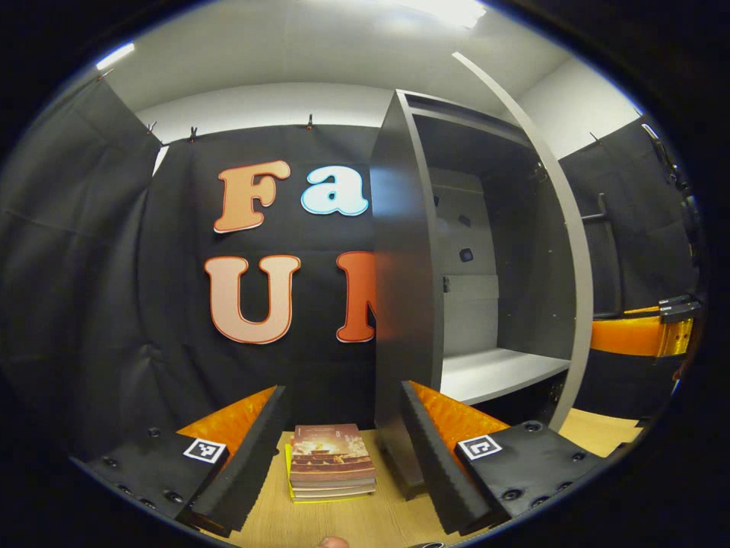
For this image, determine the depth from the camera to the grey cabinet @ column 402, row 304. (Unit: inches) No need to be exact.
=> Estimated at 17 inches.
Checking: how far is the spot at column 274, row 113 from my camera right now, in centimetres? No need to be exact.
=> Close to 85 centimetres.
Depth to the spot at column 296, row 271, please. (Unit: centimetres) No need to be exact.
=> Close to 74 centimetres.
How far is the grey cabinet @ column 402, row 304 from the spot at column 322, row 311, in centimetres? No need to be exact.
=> It comes to 37 centimetres.
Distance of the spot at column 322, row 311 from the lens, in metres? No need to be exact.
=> Close to 0.73 metres.
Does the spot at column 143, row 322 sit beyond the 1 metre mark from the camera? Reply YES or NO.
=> NO.
